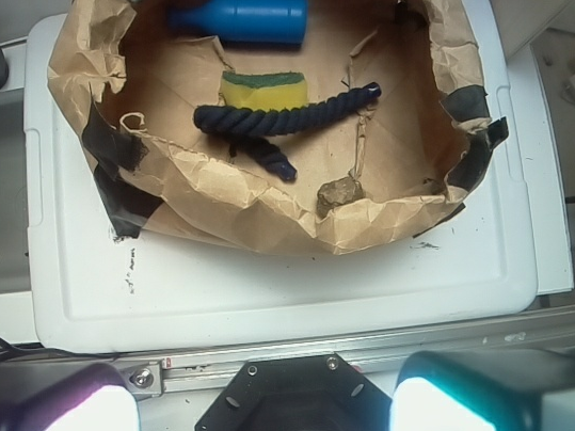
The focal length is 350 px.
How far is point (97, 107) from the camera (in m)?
0.188
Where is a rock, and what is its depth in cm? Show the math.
Pixel: (339, 193)
Endpoints: (317, 203), (360, 183)
Size in pixels = sqrt((360 - 317)^2 + (203 - 183)^2) = 47 px
True size ≈ 3.5 cm
Distance from the camera = focal length * true size / size in pixels = 350 * 3.5 / 47 = 26.1 cm
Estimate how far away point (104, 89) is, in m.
0.190
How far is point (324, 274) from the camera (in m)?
0.285
